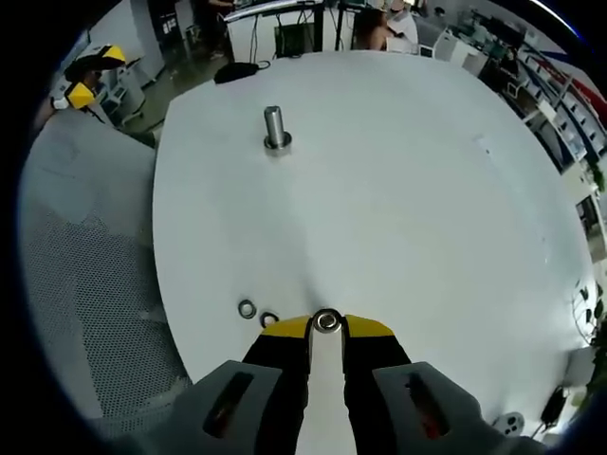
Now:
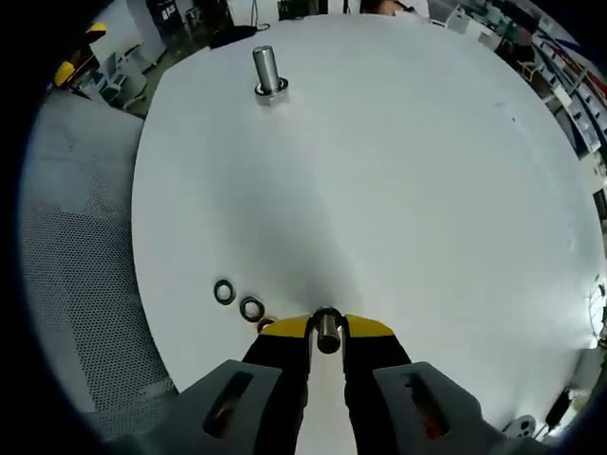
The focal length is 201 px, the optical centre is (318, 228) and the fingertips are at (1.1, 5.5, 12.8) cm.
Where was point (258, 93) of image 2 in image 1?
[266, 146]
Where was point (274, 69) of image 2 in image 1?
[281, 126]
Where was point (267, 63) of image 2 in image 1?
[276, 123]
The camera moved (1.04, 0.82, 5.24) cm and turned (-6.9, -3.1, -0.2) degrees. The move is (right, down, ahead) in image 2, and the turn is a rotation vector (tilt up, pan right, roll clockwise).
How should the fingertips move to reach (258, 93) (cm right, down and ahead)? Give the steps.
Match in image 1: (266, 146)
Lens distortion: too large to triangulate
Depth by eye ≈ 16.6 cm
Right of the camera ≈ -6.2 cm
Down from the camera ≈ -13.9 cm
Offset = (right, down, depth) - fingertips = (-6.2, -13.9, 16.6) - (1.1, 5.5, 12.8) = (-7.3, -19.4, 3.8) cm
Would closing now pinch that exact spot? no
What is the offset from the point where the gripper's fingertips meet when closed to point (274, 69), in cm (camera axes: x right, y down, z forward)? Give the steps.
Match in image 1: (281, 126)
Lens distortion: too large to triangulate
Depth by eye ≈ 14.3 cm
Right of the camera ≈ -4.2 cm
Down from the camera ≈ -15.0 cm
Offset = (right, down, depth) - fingertips = (-4.2, -15.0, 14.3) - (1.1, 5.5, 12.8) = (-5.3, -20.5, 1.5) cm
Would closing now pinch that exact spot? no
